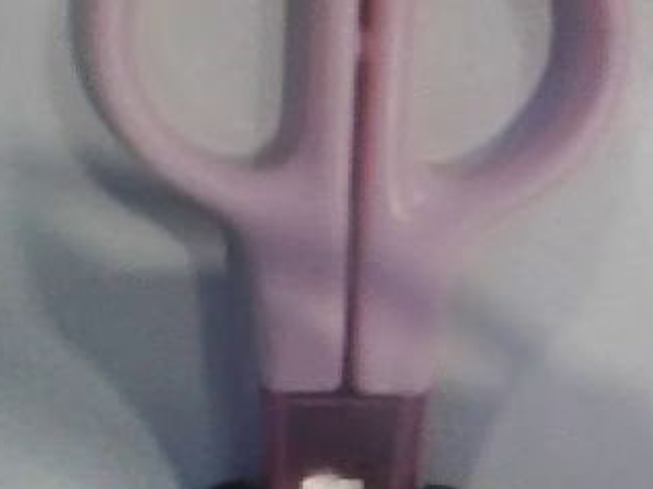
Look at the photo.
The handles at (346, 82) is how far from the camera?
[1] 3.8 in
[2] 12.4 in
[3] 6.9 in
1
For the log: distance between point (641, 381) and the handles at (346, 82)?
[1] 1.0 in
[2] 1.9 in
2
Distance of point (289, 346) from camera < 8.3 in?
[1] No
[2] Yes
2
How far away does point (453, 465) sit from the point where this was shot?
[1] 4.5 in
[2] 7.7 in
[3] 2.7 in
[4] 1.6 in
1
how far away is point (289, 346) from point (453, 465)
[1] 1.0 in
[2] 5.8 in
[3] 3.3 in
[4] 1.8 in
1
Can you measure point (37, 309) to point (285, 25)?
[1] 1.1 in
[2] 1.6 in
2
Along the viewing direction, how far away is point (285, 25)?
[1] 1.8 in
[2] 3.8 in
2
